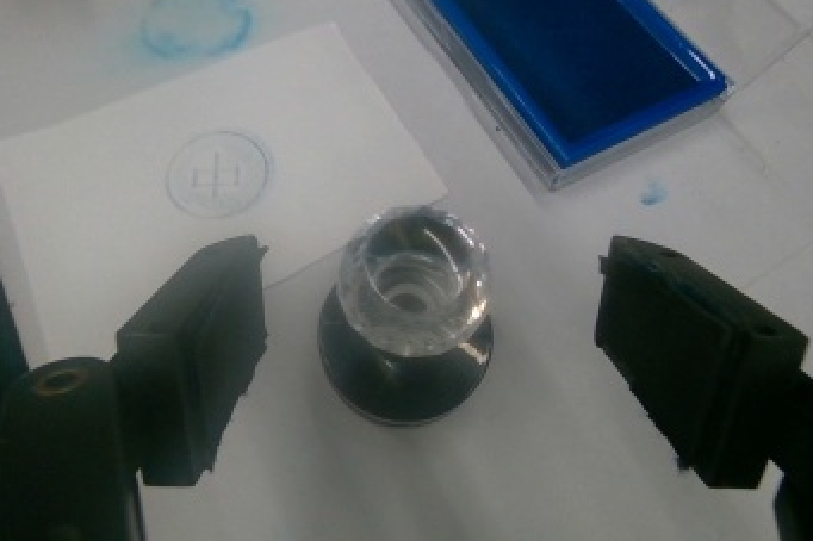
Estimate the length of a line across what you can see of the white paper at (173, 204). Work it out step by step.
Actual size ≈ 14.9 cm
Endpoints: (25, 259), (399, 122)
Size in pixels = √((399 - 25)² + (259 - 122)²) = 398 px
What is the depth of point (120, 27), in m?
0.231
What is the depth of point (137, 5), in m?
0.236
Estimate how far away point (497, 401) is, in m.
0.170
